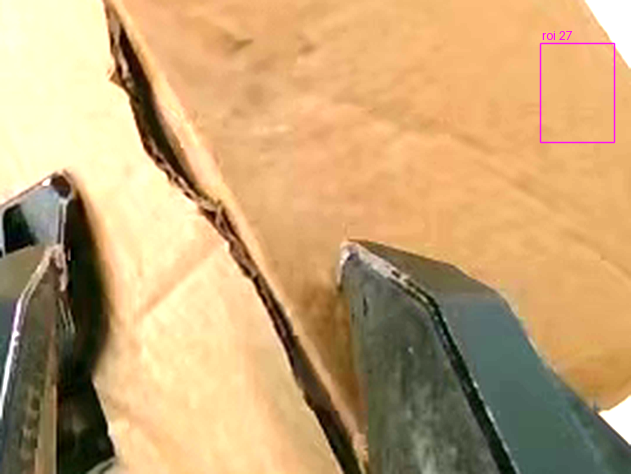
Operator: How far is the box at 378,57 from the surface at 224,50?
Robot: 2.1 cm.
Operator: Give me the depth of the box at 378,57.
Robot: 12.1 cm.
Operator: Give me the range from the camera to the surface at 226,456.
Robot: 12.7 cm.
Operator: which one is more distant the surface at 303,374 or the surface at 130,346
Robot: The surface at 130,346.
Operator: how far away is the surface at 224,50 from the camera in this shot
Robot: 11.2 cm.
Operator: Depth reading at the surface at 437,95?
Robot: 12.3 cm.
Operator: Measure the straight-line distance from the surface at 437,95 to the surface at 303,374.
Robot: 4.2 cm.
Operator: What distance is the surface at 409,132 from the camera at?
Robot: 11.9 cm.
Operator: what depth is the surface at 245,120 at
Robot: 11.0 cm.
